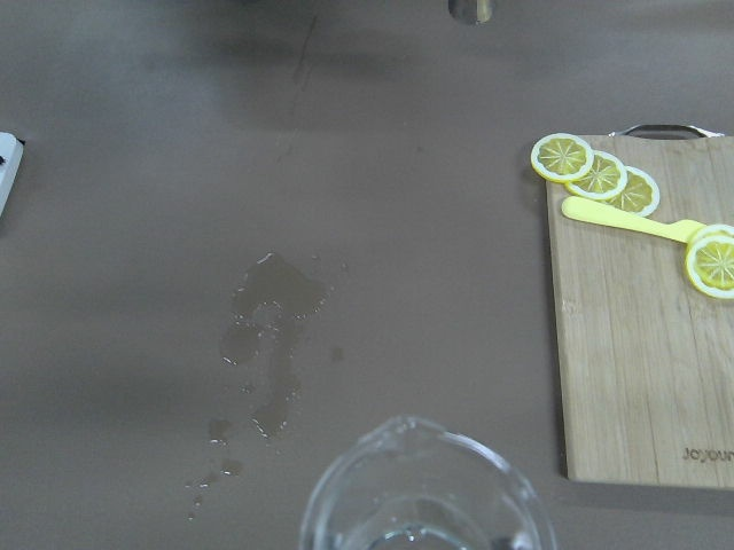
Estimate the camera's range to pixel (320,382). Reply in plain English.
The camera's distance to pixel (320,382) comes out to 472 mm.
Range to pixel (246,505)? Reply in plain English.
The depth of pixel (246,505) is 435 mm.
Which lies at a shorter distance from the camera: pixel (333,94) or pixel (65,352)? Reply in plain English.
Of pixel (65,352) and pixel (333,94), the one nearer the lens is pixel (65,352).
Can you tell how far pixel (289,230) is from the camera? Reply in plain English.
Along the camera's viewing axis, pixel (289,230) is 535 mm out.
the depth at pixel (323,60)? Reply in plain English.
Along the camera's viewing axis, pixel (323,60) is 621 mm out.
What's the camera depth reading for pixel (275,359)? Reply in plain English.
The distance between the lens and pixel (275,359) is 483 mm.
How far does pixel (333,94) sit from pixel (289,230)? Reply in plain English.
The segment joining pixel (289,230) and pixel (333,94) has a length of 177 mm.
Say how far pixel (320,382) is from pixel (275,359). Reply in plain English.
Pixel (320,382) and pixel (275,359) are 47 mm apart.
